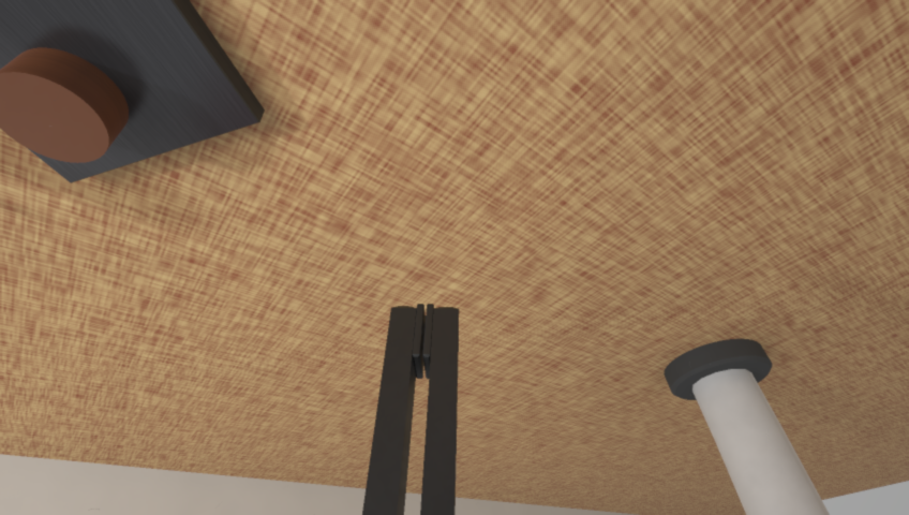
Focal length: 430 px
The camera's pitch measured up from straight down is 49°.
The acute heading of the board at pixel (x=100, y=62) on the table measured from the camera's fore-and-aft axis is 12°.
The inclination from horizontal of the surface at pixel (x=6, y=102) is 0°.
